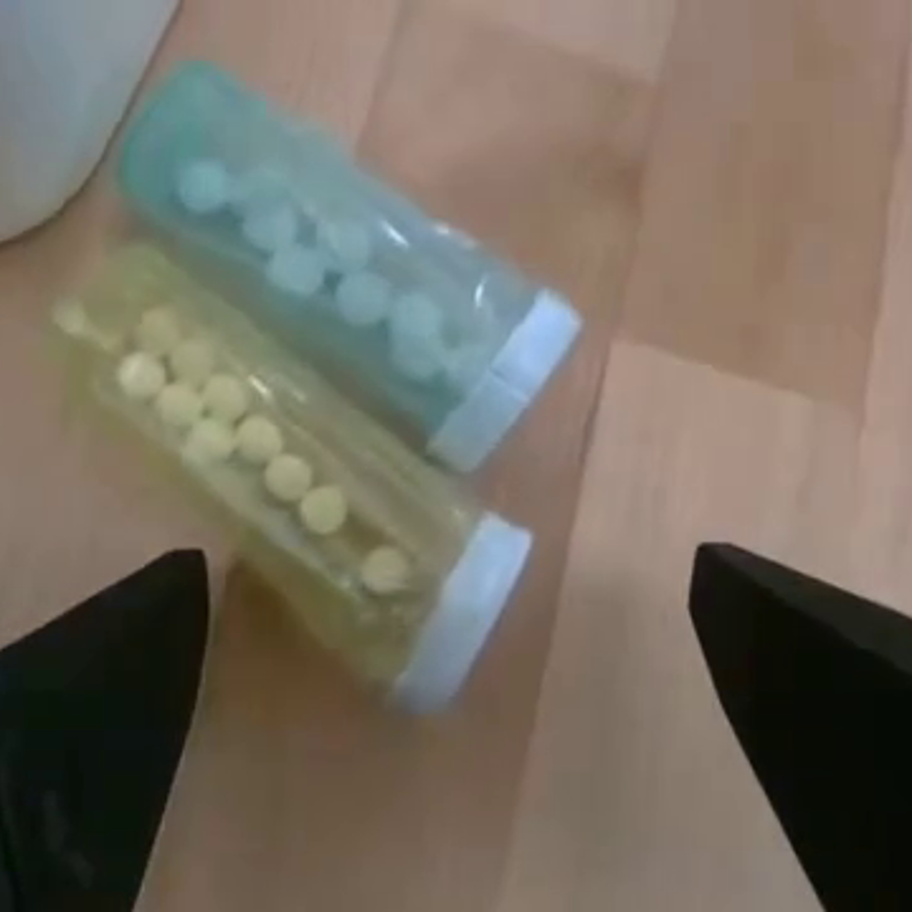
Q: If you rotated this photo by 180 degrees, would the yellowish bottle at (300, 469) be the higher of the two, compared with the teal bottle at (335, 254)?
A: yes
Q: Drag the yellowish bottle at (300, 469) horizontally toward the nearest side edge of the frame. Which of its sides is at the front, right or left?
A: left
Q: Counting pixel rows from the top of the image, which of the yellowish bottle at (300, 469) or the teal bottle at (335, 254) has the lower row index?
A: the teal bottle
